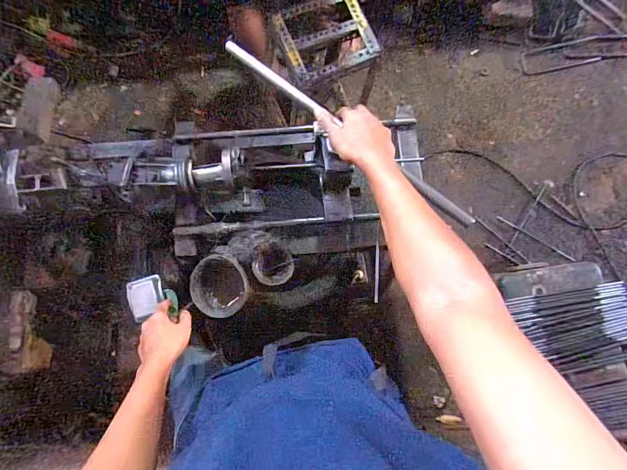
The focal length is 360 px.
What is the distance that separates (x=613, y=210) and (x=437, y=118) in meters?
0.833

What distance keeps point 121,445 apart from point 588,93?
6.889 feet

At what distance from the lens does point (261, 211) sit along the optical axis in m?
0.715

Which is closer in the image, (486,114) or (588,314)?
(588,314)

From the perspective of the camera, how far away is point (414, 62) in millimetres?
1555

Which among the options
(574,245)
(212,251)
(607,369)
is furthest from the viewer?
(574,245)

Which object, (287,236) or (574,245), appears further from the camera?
(574,245)

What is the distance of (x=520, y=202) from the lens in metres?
1.456

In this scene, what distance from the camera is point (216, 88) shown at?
1.527 m

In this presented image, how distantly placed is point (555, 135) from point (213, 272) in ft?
4.822

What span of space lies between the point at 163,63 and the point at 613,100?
78.73 inches

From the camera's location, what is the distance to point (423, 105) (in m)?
1.584

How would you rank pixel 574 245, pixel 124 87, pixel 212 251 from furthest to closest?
pixel 124 87, pixel 574 245, pixel 212 251

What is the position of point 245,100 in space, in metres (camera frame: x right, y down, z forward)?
(-0.290, -0.569, 1.510)

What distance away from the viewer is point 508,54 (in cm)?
159.2

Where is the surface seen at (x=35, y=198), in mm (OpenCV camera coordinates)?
(-520, -67, 666)

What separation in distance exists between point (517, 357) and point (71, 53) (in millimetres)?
1935

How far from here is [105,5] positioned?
1.498m

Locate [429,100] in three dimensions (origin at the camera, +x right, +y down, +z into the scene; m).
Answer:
(0.513, -0.599, 1.582)

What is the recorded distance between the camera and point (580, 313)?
1.036 m

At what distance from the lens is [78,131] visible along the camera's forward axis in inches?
60.94

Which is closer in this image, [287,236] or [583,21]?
[287,236]

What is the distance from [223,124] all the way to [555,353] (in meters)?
1.480
